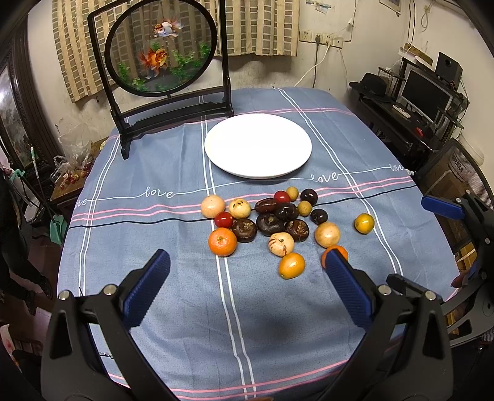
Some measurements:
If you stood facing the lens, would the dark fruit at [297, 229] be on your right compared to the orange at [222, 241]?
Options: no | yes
no
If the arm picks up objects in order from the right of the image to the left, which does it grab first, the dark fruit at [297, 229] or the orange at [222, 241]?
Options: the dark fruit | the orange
the dark fruit
